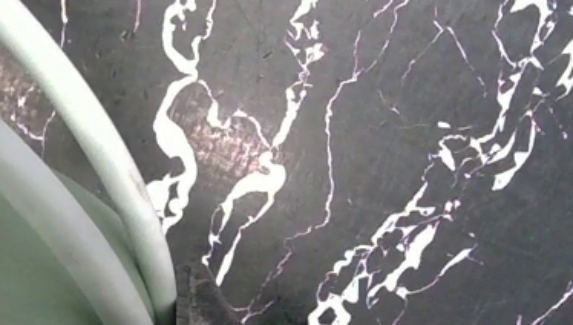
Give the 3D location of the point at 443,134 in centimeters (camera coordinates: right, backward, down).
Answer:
(7.0, -31.8, -1.2)

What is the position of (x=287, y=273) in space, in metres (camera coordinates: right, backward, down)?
(0.000, -0.320, 0.054)

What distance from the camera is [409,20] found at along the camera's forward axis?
0.295 meters

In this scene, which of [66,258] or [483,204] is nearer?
[66,258]

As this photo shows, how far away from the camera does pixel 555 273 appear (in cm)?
36.4

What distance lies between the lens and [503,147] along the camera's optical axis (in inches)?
12.96

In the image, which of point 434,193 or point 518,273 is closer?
point 434,193

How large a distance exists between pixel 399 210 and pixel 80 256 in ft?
0.833

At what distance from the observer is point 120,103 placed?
0.271m

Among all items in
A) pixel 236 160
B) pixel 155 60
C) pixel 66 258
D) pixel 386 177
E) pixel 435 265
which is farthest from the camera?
pixel 435 265

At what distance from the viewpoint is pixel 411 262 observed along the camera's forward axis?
1.106ft

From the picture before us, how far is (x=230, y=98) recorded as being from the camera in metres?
0.284

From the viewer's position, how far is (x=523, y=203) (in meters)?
0.343

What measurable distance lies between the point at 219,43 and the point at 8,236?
7.88 inches

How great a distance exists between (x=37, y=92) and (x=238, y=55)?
0.084 m

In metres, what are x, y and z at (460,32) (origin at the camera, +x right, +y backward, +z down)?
(0.074, -0.304, -0.056)

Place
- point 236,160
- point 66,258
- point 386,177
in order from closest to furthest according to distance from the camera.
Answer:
point 66,258 < point 236,160 < point 386,177

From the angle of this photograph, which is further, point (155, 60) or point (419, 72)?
point (419, 72)

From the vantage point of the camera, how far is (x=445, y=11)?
0.298 metres

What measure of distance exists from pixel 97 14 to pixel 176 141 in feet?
0.204

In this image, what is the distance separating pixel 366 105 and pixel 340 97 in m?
0.013

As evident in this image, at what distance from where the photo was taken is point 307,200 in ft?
1.018

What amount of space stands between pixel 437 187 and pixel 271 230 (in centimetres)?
8.2
